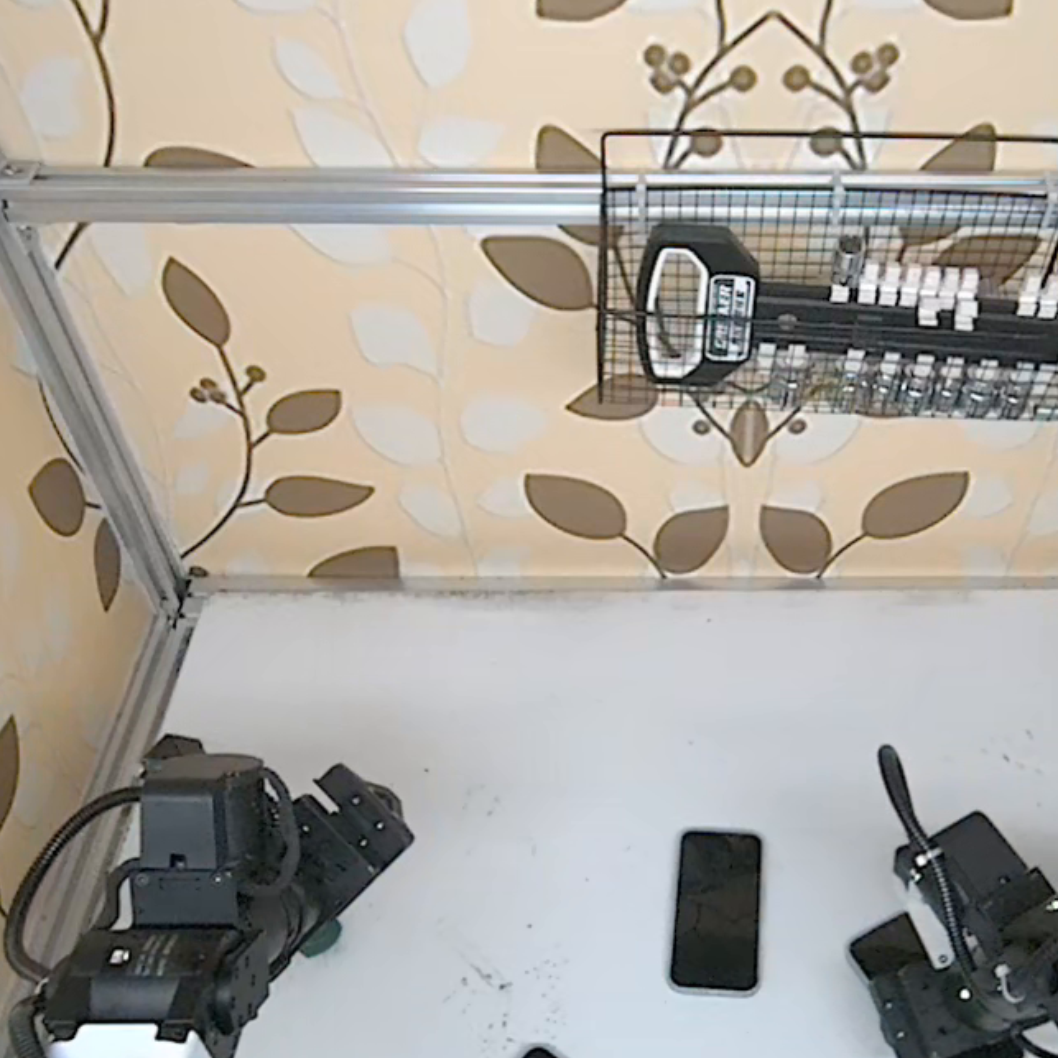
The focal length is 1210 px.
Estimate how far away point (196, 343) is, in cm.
105.4
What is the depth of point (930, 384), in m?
0.888
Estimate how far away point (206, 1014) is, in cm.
54.5
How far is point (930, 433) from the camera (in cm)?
112.4
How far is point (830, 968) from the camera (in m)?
0.947
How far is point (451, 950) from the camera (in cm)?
97.7
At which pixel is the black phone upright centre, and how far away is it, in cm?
(716, 905), 98.7 cm
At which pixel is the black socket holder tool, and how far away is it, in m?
(890, 338), 0.846 m
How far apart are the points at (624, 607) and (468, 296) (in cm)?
34.2
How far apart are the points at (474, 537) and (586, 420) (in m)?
0.188
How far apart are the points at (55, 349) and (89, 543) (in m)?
0.192
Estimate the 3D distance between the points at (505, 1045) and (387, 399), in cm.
57.8
